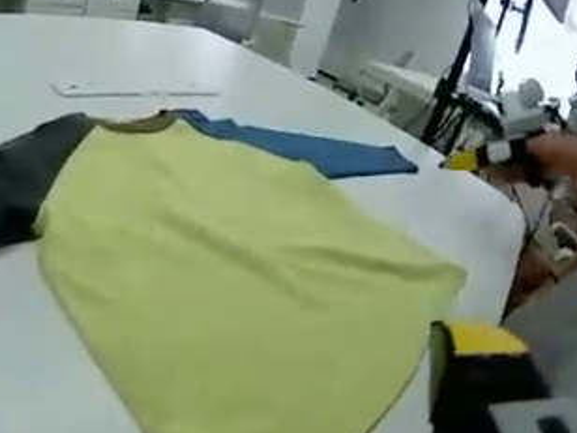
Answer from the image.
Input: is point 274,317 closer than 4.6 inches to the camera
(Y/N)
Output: N
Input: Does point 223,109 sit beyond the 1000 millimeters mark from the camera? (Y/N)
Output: N
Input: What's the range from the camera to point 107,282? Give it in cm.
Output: 24.9 centimeters
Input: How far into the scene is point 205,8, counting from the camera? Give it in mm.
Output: 2649 millimeters
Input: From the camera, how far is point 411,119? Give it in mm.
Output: 2583 millimeters
